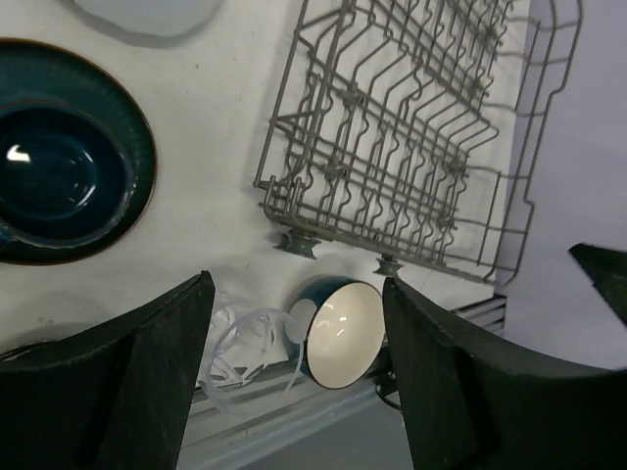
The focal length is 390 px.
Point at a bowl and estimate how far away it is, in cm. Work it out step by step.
Pixel: (336, 312)
Endpoints: (309, 375), (361, 282)
Size in the image = √((361 - 309)² + (375 - 282)²) = 107 px
True size ≈ 10.9 cm
Distance = focal length × true size / size in the image = 390 × 10.9 / 107 = 39.7 cm
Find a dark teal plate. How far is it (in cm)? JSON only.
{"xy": [40, 72], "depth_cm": 23.8}
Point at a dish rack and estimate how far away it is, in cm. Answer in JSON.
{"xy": [386, 161], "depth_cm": 47.0}
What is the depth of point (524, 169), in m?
0.717
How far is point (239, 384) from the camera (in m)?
0.384
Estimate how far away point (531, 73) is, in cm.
69.6
